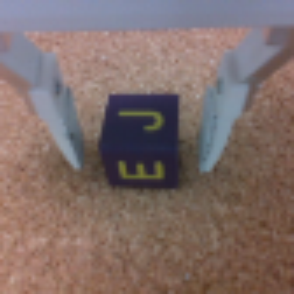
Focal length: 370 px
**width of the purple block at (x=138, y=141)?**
0.034 meters

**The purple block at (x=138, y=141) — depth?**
0.170 meters

